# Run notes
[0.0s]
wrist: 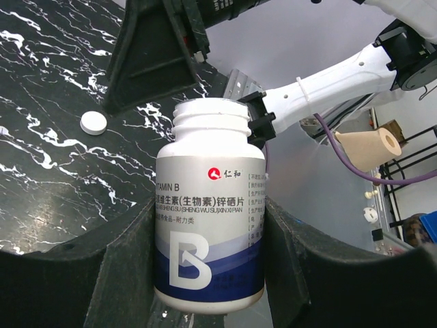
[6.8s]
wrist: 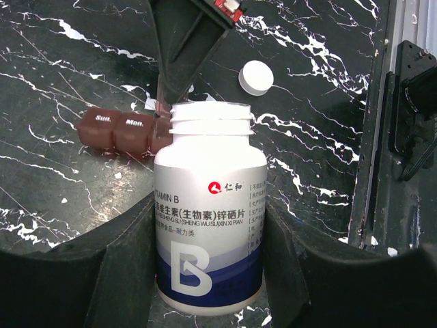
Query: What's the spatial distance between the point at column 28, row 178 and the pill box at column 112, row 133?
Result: 0.081m.
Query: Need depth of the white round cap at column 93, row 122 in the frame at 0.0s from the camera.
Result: 0.437m.
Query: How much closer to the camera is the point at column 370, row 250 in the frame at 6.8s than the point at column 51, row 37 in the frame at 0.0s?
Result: 0.176m.
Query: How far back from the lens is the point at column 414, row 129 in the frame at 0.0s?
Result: 2.482m.
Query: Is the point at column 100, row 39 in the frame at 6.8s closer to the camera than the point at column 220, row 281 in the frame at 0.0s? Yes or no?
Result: No.
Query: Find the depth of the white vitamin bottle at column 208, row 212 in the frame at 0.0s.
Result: 0.101m.
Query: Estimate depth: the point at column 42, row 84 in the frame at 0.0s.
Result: 0.435m.
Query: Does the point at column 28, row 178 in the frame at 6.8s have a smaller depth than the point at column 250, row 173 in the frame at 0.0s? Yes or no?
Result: No.
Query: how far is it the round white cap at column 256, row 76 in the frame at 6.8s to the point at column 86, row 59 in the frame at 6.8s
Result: 0.180m.
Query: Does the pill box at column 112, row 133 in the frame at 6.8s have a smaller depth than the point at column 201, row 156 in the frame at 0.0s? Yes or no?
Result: No.
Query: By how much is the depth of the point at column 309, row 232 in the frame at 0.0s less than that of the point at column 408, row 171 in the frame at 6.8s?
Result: 0.258m.
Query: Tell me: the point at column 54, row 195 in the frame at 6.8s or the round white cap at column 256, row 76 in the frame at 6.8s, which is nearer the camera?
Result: The point at column 54, row 195 in the frame at 6.8s.
